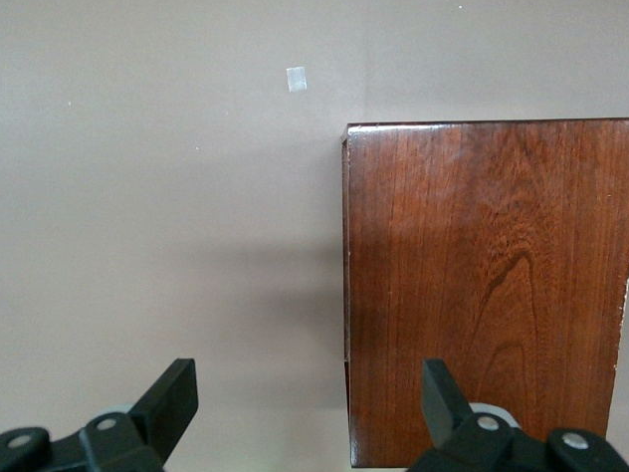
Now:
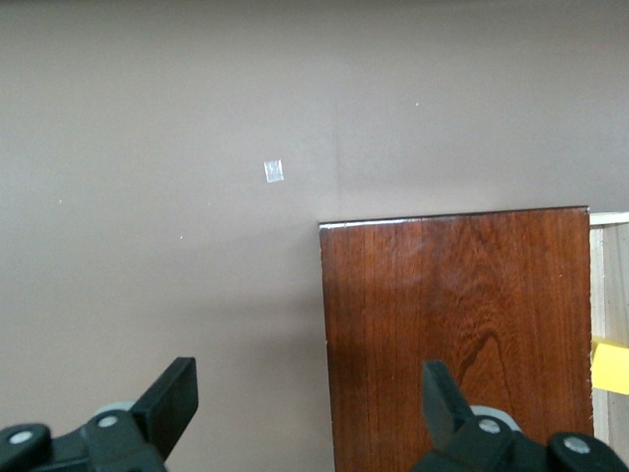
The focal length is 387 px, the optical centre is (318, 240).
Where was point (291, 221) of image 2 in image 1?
[312, 136]
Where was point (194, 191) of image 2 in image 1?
[210, 98]
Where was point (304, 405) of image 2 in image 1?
[317, 325]
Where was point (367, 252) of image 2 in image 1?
[399, 158]
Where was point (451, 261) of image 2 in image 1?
[490, 173]
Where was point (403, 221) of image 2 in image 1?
[441, 126]
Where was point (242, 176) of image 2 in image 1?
[262, 84]
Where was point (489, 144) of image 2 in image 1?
[536, 58]
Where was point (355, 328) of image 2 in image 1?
[381, 240]
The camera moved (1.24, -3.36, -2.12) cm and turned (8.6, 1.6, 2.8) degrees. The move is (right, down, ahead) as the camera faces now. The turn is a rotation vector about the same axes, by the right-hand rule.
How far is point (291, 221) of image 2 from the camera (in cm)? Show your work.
Match in image 1: (312, 136)
Lens distortion: small
With the camera's turn undone = (312, 136) rotated by (-8.6, -1.6, -2.8) degrees = (298, 197)
Shift in y = 197 - 221 = -24 px
Pixels from centre = 197 - 240 = -43 px
Depth = (focal length · move down - pixels from centre · move ahead) / shift = (387 · (-3.36) - (-43) · (-2.12)) / (-24) = (-1300.32 - 91.16) / (-24) = -1391.48 / (-24) = 58.0 cm
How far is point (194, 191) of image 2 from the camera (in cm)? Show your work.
Match in image 1: (210, 98)
Lens distortion: small
With the camera's turn undone = (210, 98) rotated by (-8.6, -1.6, -2.8) degrees = (198, 165)
Shift in y = 165 - 191 = -26 px
Pixels from centre = 165 - 240 = -75 px
Depth = (focal length · move down - pixels from centre · move ahead) / shift = (387 · (-3.36) - (-75) · (-2.12)) / (-26) = (-1300.32 - 159) / (-26) = -1459.32 / (-26) = 56.1 cm
